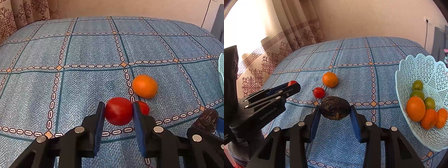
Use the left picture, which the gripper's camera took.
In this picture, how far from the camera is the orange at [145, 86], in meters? 0.188
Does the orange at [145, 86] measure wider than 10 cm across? no
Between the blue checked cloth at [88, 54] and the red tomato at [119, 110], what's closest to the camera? red tomato
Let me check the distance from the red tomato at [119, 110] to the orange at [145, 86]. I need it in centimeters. 8.7
